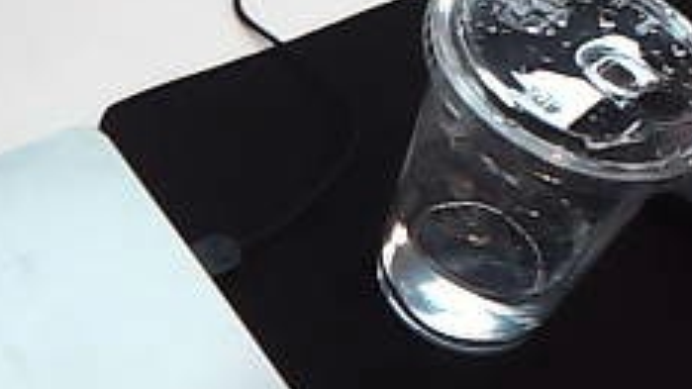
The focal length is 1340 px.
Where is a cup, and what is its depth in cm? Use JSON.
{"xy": [577, 96], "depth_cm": 39.3}
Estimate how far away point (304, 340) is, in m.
0.458
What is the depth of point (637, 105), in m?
0.395
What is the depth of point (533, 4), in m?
0.413
